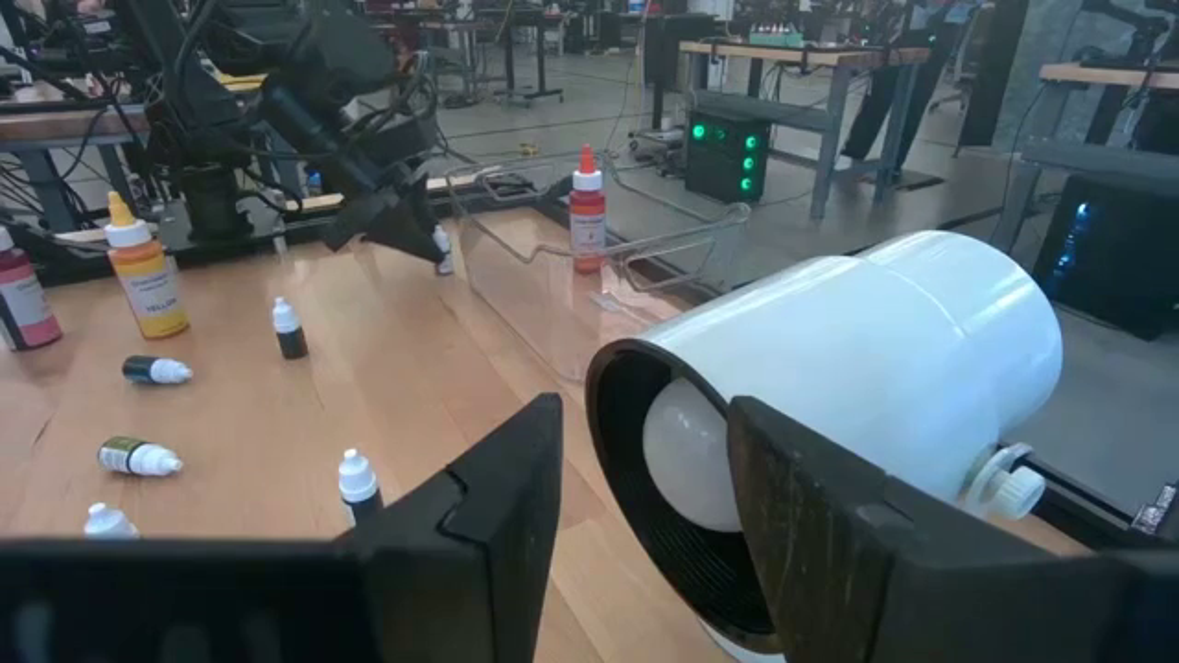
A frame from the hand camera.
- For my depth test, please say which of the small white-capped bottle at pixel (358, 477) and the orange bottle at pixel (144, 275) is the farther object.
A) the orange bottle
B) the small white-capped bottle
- A
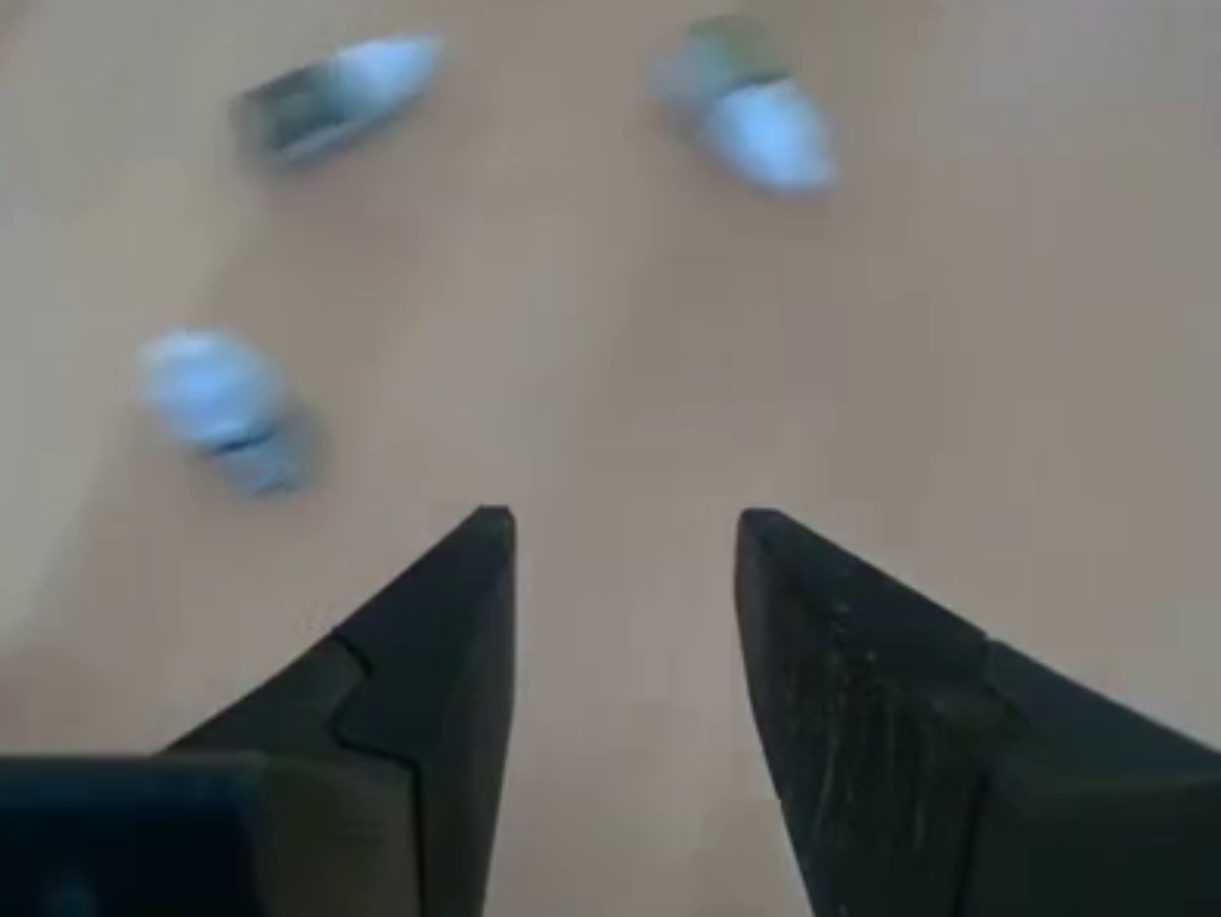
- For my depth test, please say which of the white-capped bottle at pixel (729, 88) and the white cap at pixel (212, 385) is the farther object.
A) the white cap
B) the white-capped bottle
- B
